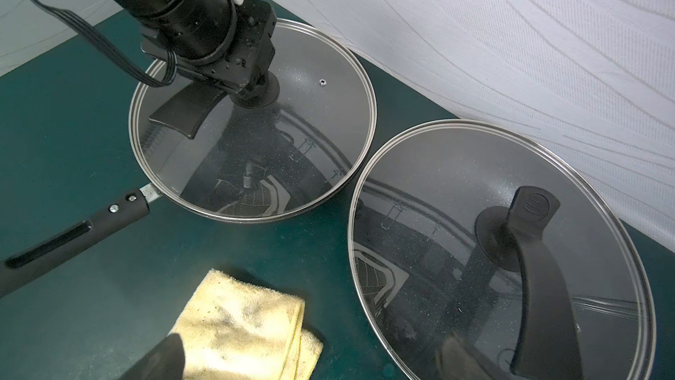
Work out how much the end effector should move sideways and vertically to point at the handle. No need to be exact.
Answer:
left 4 in / up 2 in
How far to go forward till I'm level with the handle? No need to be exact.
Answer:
7 in
